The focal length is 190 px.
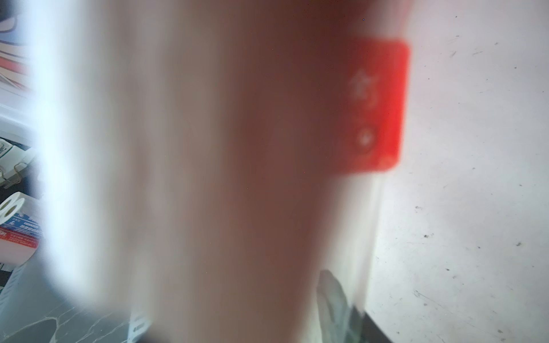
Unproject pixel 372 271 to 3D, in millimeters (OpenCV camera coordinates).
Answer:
(113, 99, 202)

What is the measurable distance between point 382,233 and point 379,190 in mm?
53

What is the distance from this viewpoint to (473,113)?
260 mm

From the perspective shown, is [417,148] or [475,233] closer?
[475,233]

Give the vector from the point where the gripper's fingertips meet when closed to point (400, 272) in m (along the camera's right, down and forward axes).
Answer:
(0.136, 0.044, 0.098)

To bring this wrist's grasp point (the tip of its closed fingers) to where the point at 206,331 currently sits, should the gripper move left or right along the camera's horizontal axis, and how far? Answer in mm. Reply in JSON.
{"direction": "left", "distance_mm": 66}

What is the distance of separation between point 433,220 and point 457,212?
2.4 cm

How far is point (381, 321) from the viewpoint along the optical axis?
178mm

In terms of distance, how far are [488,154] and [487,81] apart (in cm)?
13.1

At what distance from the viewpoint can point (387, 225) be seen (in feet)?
0.725

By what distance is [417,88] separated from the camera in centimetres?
32.0

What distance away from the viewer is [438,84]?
1.010 ft

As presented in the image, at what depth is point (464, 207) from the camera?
20.4 cm

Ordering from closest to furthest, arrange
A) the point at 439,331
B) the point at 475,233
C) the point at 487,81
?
the point at 439,331, the point at 475,233, the point at 487,81

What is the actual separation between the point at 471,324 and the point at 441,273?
0.036m

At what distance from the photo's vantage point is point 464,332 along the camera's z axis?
15.7cm

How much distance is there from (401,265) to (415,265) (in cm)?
1.2

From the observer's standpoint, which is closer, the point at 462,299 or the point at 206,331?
the point at 462,299

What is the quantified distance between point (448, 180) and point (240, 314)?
0.278 m

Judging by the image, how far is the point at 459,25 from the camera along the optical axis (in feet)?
1.213

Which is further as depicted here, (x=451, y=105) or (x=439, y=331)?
(x=451, y=105)

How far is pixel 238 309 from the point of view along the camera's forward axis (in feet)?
0.242

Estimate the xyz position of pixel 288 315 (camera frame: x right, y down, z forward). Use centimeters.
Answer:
(2.5, 14.2, 20.3)

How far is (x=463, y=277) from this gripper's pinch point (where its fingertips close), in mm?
201

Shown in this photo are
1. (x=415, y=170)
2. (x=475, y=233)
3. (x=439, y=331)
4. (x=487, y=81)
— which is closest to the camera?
(x=439, y=331)

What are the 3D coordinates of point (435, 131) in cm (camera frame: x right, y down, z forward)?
(23.6, -5.2, 26.5)

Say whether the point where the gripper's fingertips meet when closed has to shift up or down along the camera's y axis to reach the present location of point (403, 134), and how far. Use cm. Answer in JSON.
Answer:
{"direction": "up", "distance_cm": 10.1}
